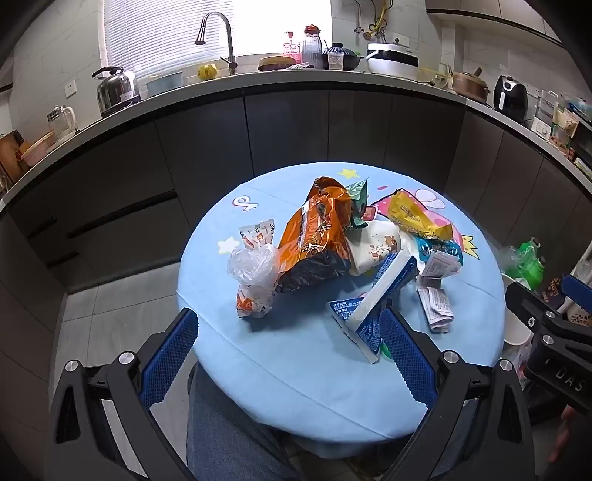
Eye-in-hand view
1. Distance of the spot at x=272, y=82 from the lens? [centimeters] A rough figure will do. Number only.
65
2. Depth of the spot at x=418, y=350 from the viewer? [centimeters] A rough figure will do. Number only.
7
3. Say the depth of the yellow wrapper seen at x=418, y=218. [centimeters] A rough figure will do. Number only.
32
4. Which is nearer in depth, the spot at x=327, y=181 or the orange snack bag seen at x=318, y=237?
orange snack bag seen at x=318, y=237
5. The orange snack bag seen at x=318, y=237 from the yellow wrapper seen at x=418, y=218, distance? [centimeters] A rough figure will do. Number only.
21
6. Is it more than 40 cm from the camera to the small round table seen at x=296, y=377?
no
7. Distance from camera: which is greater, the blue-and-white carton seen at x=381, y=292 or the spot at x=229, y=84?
spot at x=229, y=84
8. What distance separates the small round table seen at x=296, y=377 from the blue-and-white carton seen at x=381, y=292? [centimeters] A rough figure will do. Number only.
12
